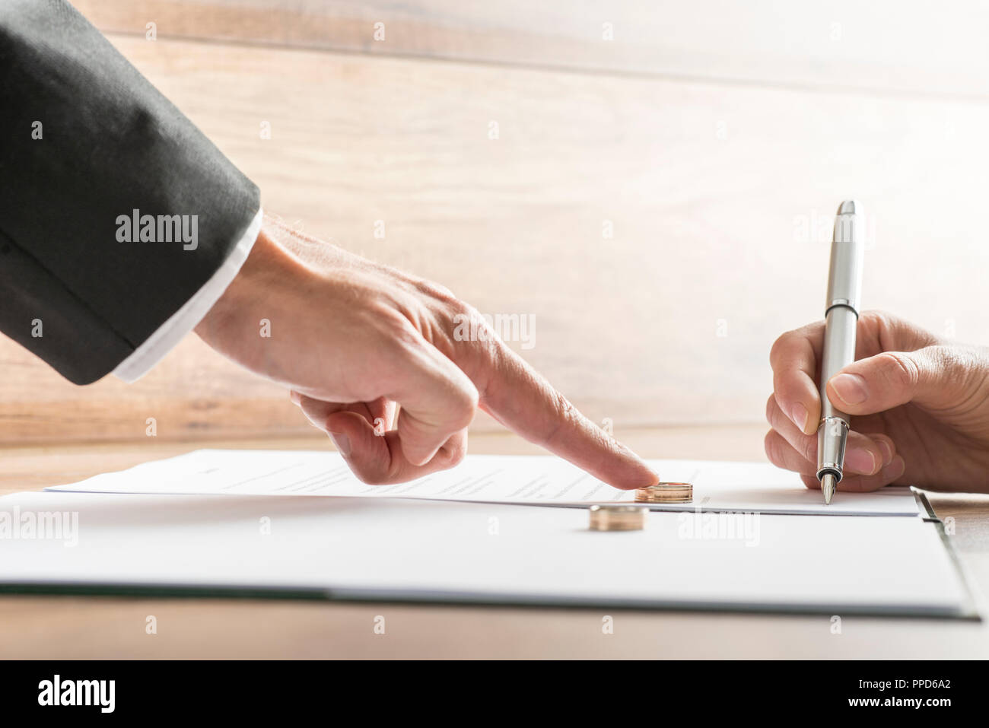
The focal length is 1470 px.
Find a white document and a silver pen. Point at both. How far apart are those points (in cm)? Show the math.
White document: at (484, 480), depth ≈ 57.3 cm
Silver pen: at (841, 336), depth ≈ 56.0 cm
Gap across the image ≈ 14.7 cm
Depth gap = 57.3 - 56.0 = 1.3 cm
Distance = √(gap across the image² + depth gap²) = √(14.7² + 1.3²) = 14.8 cm
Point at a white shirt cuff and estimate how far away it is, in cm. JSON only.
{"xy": [189, 310], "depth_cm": 46.9}
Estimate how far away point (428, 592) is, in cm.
37.8
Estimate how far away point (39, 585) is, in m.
0.388
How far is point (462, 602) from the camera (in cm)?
37.8
